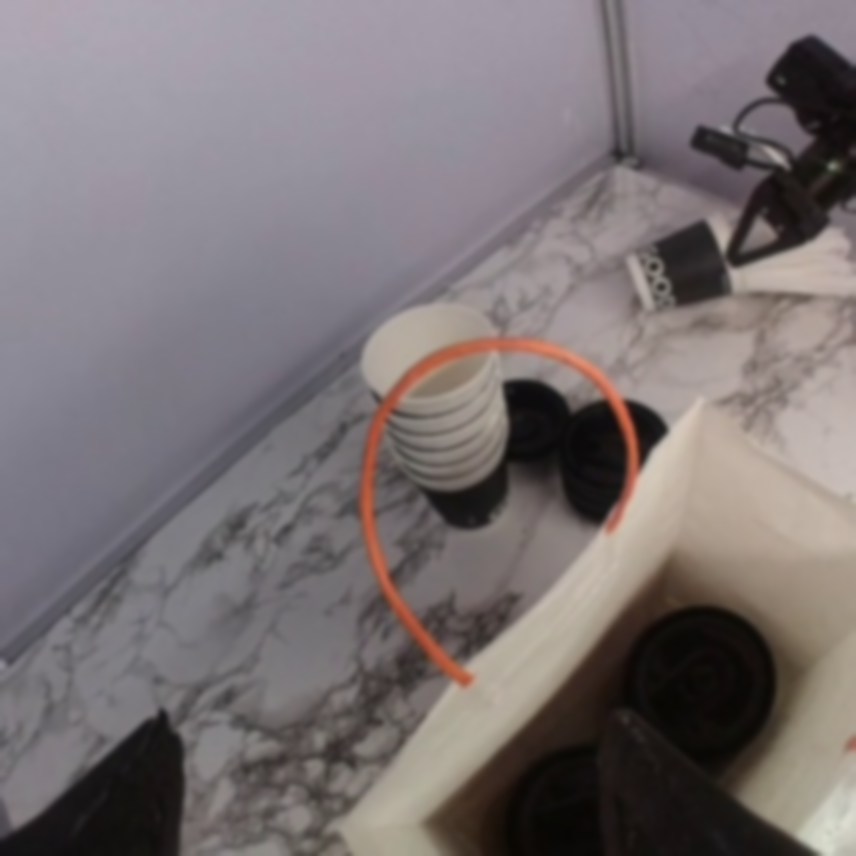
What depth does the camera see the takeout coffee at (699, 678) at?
Around 269 millimetres.
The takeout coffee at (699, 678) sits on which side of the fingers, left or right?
Right!
